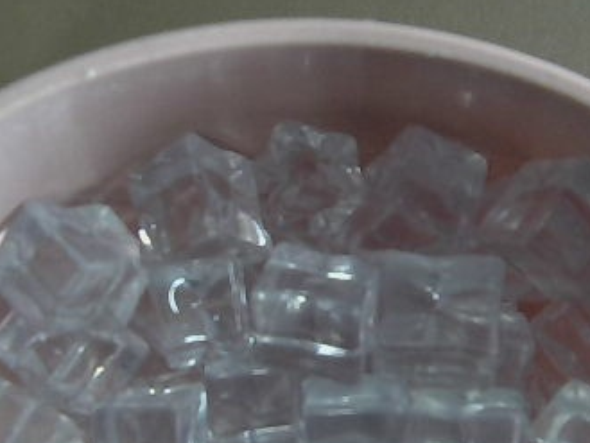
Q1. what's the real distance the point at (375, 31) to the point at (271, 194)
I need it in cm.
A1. 6.5 centimeters

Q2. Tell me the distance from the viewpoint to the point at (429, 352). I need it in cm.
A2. 16.7 centimeters

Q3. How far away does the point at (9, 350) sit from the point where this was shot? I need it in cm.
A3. 18.6 centimeters

